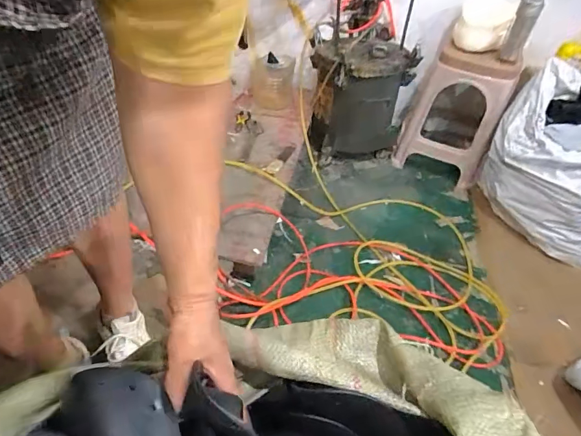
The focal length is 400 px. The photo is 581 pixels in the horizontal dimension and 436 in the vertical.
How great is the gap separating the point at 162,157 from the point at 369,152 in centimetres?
155.5

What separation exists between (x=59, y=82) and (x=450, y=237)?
128.2cm

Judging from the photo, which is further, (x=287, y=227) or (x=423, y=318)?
(x=287, y=227)

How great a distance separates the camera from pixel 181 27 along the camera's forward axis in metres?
0.272

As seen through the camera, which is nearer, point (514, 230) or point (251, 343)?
point (251, 343)

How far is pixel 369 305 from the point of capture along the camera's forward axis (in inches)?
45.82

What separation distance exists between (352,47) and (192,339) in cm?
133.7

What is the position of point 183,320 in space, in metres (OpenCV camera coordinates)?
(-0.095, 0.091, 0.345)

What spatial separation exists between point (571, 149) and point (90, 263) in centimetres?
131.2

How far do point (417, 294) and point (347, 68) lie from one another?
811 mm

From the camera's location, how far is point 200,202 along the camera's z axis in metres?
0.338

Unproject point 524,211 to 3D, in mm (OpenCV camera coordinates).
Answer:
(772, -15, 1385)

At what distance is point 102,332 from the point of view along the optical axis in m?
0.758

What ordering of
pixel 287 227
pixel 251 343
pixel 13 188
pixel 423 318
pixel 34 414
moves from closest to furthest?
1. pixel 34 414
2. pixel 251 343
3. pixel 13 188
4. pixel 423 318
5. pixel 287 227

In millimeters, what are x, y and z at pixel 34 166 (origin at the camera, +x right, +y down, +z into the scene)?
(-300, -59, 455)

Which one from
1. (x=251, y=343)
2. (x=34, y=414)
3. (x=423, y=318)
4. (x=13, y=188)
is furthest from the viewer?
(x=423, y=318)

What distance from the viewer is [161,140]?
1.043 ft

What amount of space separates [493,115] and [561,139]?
0.284 m

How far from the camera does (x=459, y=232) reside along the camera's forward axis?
1417mm

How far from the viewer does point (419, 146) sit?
1.648m

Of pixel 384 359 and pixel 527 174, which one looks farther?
pixel 527 174

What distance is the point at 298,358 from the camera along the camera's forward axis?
376mm

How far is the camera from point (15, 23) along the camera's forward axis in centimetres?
21.0
